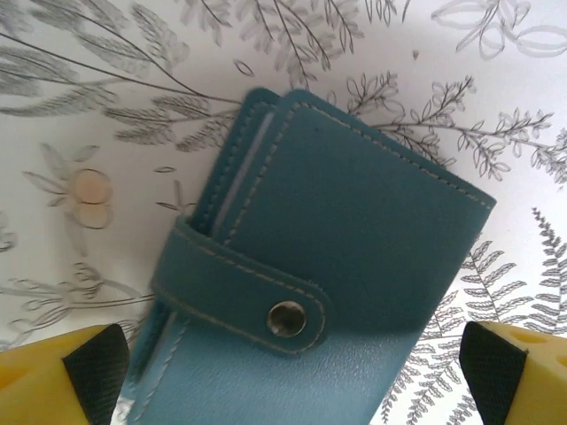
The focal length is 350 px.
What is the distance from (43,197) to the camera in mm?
95

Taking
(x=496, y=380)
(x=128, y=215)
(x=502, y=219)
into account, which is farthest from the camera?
(x=502, y=219)

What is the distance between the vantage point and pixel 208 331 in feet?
0.300

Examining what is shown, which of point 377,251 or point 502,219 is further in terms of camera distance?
point 502,219

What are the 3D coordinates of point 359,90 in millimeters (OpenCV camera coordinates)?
(22, -37, 103)

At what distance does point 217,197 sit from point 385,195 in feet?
0.149

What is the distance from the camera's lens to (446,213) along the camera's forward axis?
93mm

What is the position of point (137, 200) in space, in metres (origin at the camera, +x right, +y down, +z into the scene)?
(-0.043, -0.004, 0.100)

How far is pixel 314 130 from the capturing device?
0.084 meters

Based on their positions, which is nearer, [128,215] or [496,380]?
[496,380]

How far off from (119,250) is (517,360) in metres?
0.105

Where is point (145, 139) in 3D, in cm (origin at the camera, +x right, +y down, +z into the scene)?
(-3.9, -2.1, 9.6)

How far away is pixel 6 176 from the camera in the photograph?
0.093m

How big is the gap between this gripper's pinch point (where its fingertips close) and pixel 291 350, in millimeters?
3

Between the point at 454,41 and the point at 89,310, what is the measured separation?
13.9cm

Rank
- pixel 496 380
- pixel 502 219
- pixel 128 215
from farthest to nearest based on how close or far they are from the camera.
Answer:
pixel 502 219 → pixel 128 215 → pixel 496 380

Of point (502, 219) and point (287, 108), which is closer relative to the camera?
point (287, 108)

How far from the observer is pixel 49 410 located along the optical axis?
0.066 meters

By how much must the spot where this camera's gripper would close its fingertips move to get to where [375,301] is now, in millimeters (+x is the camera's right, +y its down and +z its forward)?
(23, -10, 1)

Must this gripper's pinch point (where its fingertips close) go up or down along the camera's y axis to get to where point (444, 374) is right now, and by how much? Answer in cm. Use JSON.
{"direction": "down", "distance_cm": 2.9}

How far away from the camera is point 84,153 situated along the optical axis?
0.094m

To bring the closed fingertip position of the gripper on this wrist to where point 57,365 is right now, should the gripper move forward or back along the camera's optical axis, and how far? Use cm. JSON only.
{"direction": "back", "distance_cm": 2.4}

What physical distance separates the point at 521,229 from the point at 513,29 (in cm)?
6.7

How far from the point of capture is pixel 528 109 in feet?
0.373

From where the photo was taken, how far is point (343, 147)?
0.086m

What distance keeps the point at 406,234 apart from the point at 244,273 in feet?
0.144

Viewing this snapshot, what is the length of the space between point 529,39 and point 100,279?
153mm
